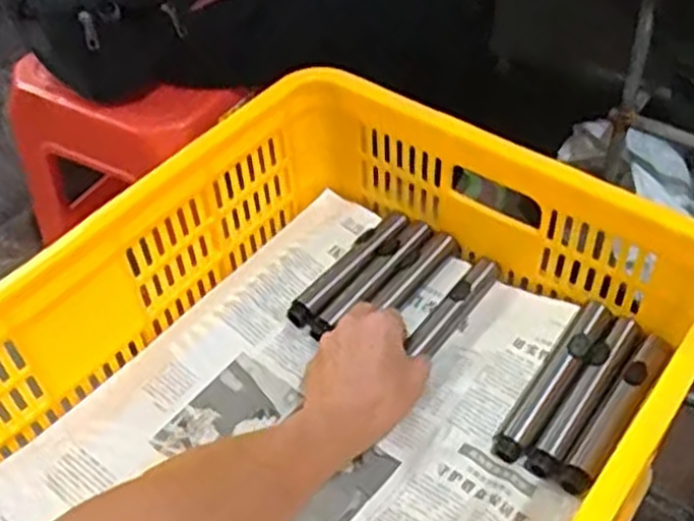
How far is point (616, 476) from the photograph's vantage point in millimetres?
450

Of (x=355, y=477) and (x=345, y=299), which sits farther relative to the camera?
(x=345, y=299)

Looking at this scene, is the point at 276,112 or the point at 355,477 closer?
the point at 355,477

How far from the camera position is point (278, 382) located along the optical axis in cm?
67.4

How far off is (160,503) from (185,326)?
353mm

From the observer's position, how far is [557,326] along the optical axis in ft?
2.246

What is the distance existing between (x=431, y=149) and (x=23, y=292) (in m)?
0.350

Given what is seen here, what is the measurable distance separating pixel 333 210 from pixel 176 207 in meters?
0.184

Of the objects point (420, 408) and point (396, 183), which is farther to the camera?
point (396, 183)

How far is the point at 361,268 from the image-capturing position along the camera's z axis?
733mm

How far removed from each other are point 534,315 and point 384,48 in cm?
61.4

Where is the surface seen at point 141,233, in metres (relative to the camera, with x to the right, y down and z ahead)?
(-0.162, -0.021, 0.644)

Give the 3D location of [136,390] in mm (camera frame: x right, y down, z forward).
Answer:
(-172, 106, 666)

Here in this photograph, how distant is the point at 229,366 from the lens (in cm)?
68.1

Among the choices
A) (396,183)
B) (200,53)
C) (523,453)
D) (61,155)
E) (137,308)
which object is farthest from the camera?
(61,155)

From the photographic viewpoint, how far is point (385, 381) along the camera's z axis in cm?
56.1

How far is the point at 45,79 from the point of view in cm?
102.6

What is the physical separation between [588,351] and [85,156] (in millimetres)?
696

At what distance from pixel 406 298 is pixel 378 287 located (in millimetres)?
28

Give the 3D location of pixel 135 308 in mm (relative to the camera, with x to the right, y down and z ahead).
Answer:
(-177, 40, 681)

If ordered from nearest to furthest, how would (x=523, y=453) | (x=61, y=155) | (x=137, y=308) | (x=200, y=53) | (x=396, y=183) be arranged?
1. (x=523, y=453)
2. (x=137, y=308)
3. (x=396, y=183)
4. (x=200, y=53)
5. (x=61, y=155)

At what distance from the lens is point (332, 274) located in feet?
2.412

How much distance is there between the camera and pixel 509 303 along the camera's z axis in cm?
71.0
